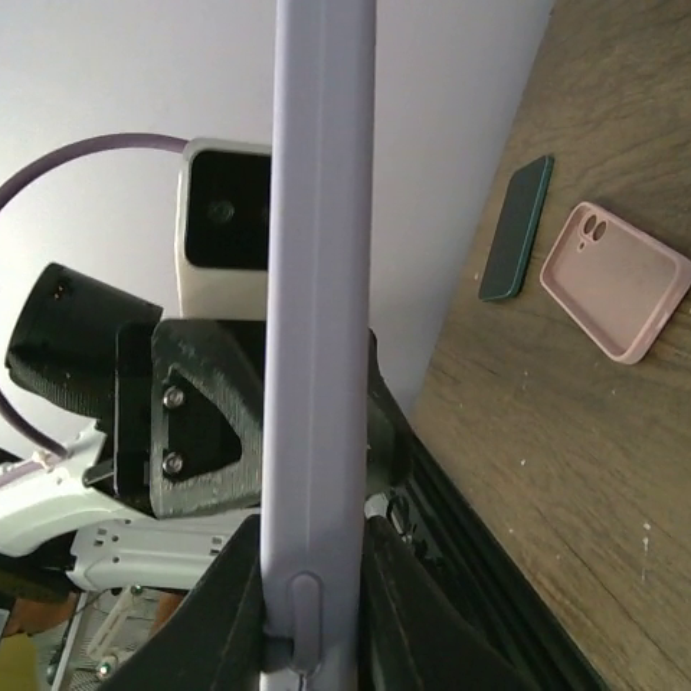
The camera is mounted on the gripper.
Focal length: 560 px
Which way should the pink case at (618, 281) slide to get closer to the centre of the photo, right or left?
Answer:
left
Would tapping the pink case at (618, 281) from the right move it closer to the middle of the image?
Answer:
yes
